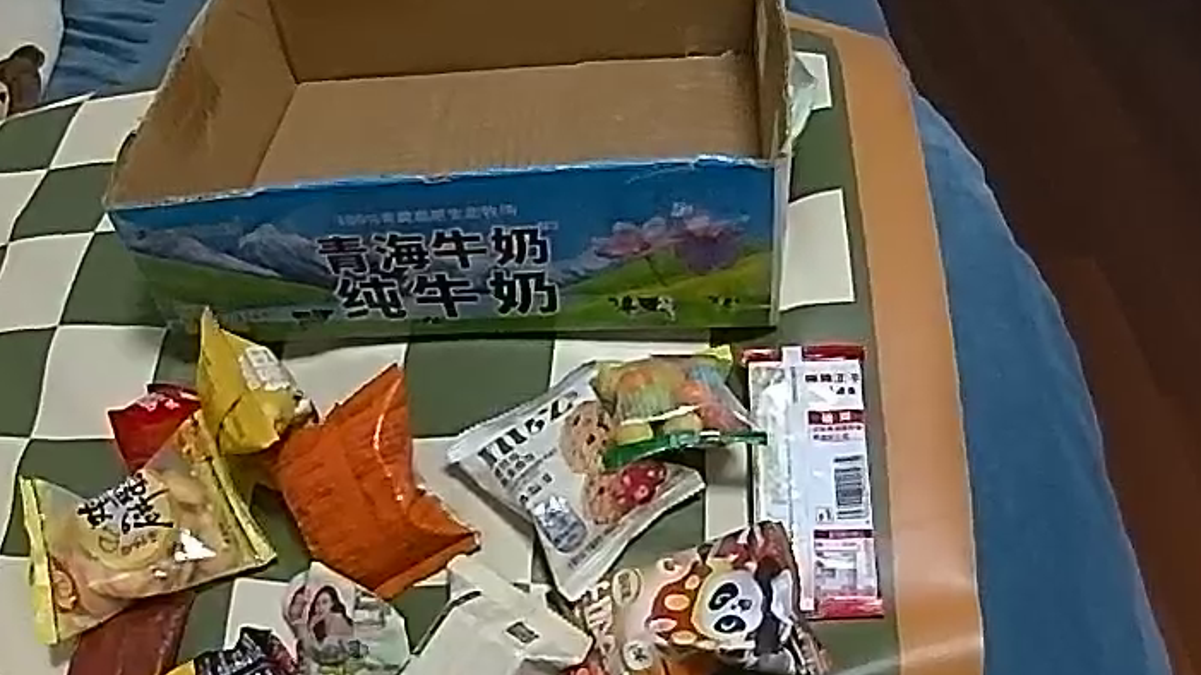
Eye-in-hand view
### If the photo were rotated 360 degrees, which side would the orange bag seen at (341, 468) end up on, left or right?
Left.

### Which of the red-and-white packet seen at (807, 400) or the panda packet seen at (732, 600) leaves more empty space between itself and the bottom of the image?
The red-and-white packet.

